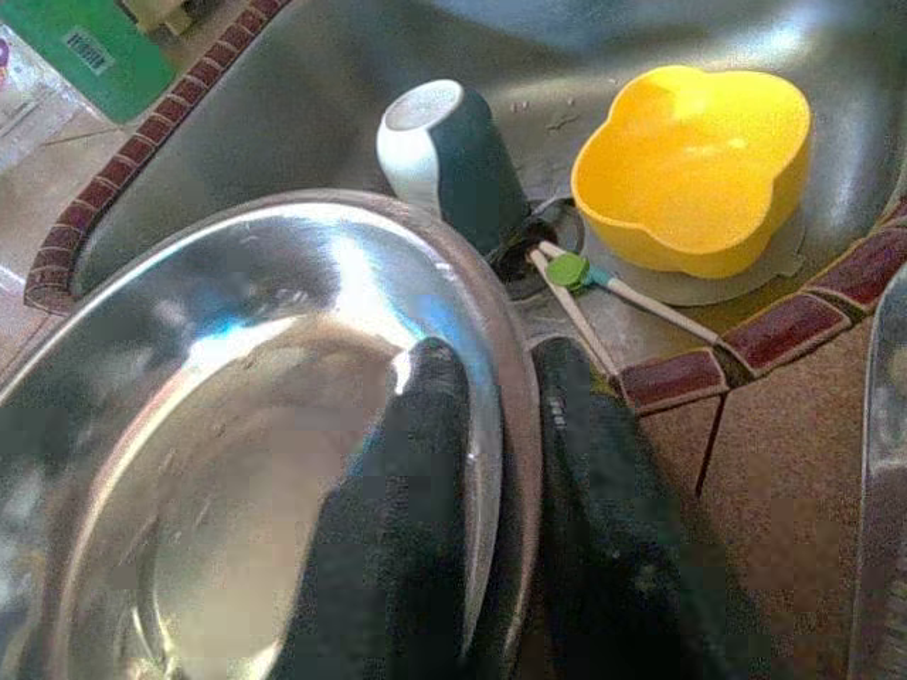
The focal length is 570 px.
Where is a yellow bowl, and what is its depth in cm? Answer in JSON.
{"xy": [690, 173], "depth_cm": 29.6}
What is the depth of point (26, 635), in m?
0.14
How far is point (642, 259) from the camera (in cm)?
28.2
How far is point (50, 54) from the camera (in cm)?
36.9
